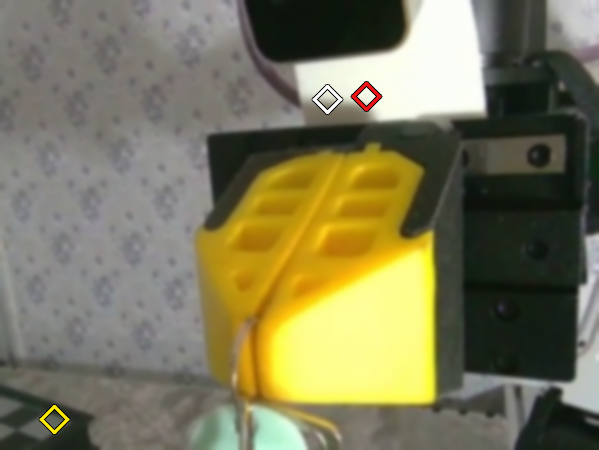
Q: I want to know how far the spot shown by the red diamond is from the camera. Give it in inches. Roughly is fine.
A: 8 inches
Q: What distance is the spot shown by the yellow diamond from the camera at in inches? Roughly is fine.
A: 26 inches
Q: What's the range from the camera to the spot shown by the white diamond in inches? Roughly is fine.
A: 8 inches
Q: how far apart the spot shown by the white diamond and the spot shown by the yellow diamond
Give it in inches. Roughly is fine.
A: 23 inches
